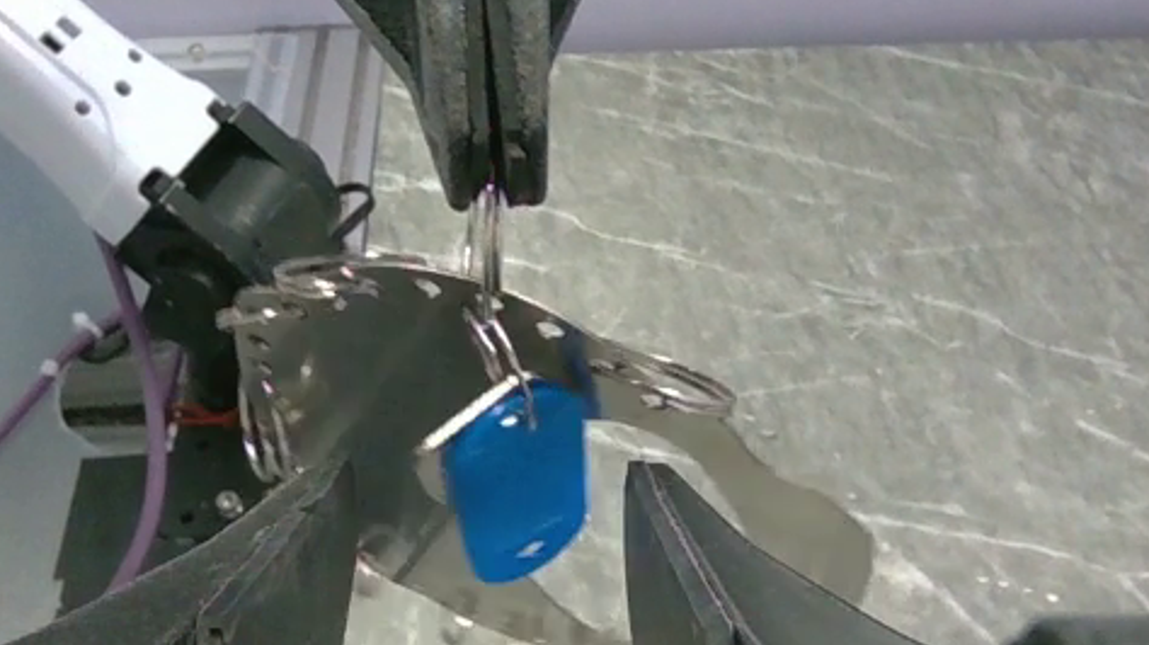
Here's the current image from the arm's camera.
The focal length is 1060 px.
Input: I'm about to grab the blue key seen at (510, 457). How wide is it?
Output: about 2.2cm
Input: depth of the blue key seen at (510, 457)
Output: about 15.3cm
